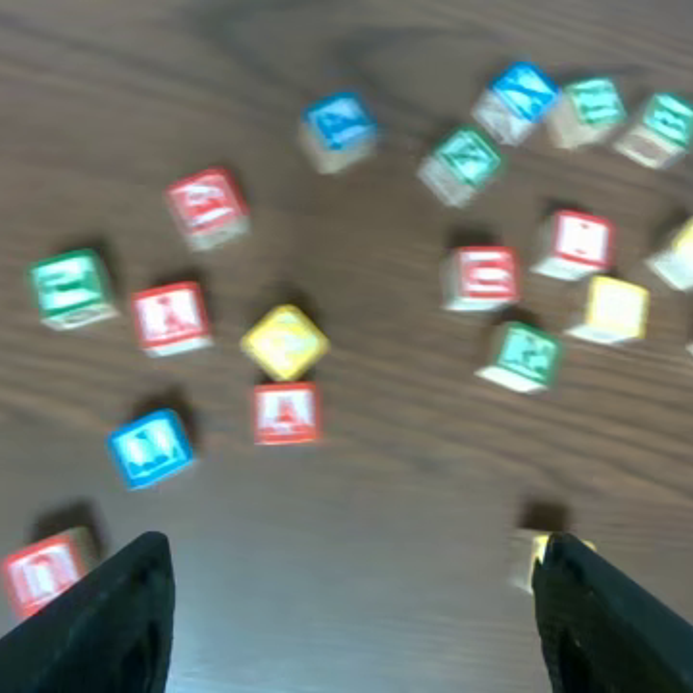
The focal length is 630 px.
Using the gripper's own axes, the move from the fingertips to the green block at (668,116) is 19 cm right, 3 cm up and 33 cm forward.
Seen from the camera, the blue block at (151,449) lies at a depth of 31 cm.
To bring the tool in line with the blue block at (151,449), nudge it left.
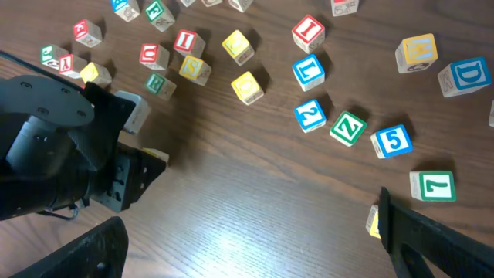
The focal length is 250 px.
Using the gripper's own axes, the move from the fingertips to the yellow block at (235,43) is 1 cm left, 5 cm up and 29 cm forward.
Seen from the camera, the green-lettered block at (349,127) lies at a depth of 28 cm.
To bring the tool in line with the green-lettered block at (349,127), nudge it right.
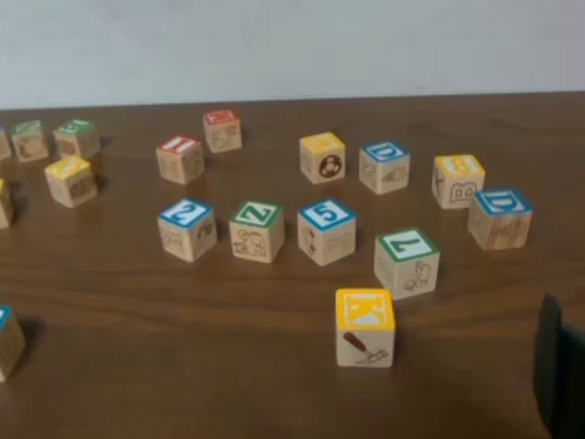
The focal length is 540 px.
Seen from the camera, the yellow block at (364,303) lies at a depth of 29 cm.
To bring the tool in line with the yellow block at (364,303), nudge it right.
